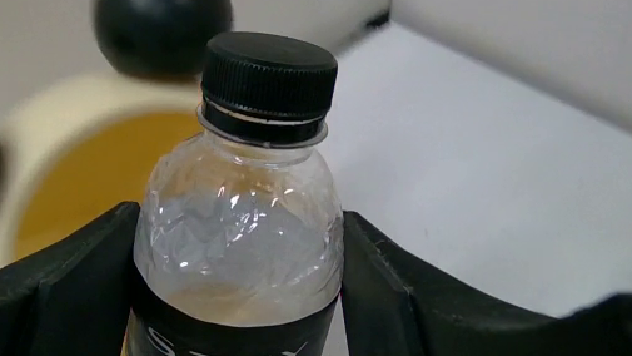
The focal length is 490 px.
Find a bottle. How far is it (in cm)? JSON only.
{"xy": [239, 250], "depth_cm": 11.2}
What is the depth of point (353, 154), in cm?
64.7
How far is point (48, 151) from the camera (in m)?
0.225
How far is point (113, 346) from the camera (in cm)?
12.3
